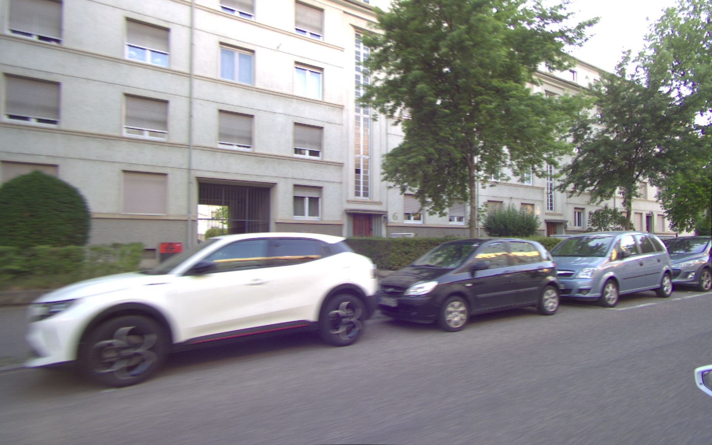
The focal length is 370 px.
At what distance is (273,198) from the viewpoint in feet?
58.0

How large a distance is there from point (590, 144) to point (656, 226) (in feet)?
97.6

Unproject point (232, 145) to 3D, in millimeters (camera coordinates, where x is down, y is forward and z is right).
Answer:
(-3540, 16857, -5829)

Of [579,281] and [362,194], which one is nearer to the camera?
[579,281]

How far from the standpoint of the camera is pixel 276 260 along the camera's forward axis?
4.58 metres

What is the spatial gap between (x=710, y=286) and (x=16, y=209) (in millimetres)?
17726

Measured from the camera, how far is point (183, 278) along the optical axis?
13.1 ft

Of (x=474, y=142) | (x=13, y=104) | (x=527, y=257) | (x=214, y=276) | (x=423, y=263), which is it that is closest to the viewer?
(x=214, y=276)

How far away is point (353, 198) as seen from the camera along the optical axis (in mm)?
19899

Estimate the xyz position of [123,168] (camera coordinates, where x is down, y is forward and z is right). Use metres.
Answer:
(-2.19, 14.67, -9.45)

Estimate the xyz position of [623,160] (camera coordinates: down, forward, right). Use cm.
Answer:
(-294, 1716, 1244)

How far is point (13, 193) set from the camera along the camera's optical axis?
8429 mm

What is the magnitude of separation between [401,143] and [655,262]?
22.8 ft

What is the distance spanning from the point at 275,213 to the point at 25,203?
388 inches

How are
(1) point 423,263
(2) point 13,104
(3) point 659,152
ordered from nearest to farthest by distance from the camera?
(1) point 423,263
(2) point 13,104
(3) point 659,152

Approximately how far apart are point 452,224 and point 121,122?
59.8 ft

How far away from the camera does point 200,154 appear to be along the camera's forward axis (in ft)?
52.4

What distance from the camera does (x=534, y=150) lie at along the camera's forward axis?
12619 mm

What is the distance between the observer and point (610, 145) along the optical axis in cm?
1783

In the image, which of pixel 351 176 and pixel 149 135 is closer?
pixel 149 135

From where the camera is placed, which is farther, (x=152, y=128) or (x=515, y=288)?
(x=152, y=128)

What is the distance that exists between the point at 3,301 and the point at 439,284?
854cm

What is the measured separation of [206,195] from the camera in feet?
75.3
